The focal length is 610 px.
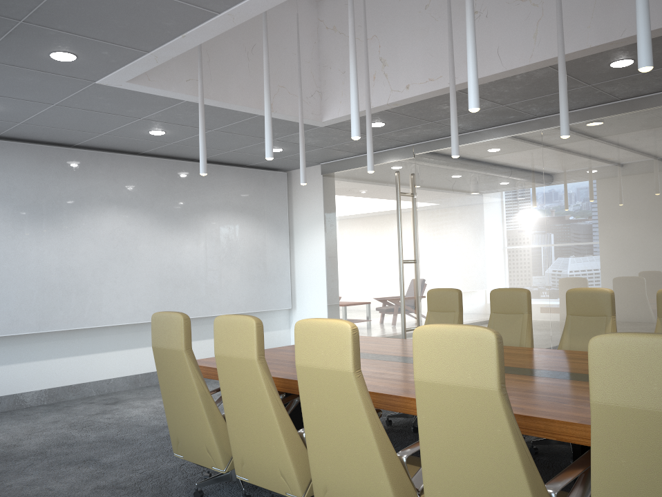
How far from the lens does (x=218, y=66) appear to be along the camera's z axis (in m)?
6.51

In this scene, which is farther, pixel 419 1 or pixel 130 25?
pixel 419 1

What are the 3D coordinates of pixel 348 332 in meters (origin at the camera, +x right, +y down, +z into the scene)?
(0.09, 0.43, 3.11)

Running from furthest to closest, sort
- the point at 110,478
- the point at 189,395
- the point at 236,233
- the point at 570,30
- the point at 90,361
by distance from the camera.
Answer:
the point at 236,233
the point at 90,361
the point at 570,30
the point at 110,478
the point at 189,395

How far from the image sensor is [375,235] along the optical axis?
9.83 metres

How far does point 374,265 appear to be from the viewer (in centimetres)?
985

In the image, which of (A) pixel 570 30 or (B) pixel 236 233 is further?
(B) pixel 236 233

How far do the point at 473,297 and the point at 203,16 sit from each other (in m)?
5.63

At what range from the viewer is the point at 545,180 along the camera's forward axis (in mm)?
7850

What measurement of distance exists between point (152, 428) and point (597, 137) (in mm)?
6152

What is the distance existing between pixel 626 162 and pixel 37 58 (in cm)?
626

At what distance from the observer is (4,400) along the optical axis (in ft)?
25.5

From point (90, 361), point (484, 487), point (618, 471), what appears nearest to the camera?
point (618, 471)

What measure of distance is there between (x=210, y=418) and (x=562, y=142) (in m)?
5.67

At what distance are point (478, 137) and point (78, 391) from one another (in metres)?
6.56

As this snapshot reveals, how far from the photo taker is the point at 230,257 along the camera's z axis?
1017 centimetres

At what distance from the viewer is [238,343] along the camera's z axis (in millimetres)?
3751

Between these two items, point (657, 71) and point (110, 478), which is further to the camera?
point (657, 71)

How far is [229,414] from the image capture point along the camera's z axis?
3.99 m

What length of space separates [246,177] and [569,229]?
17.5 ft

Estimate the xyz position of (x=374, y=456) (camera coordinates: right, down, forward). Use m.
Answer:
(0.22, 1.07, 3.15)

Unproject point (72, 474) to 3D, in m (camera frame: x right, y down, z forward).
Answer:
(-2.20, 1.92, 5.18)

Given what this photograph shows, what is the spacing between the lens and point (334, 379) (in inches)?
126
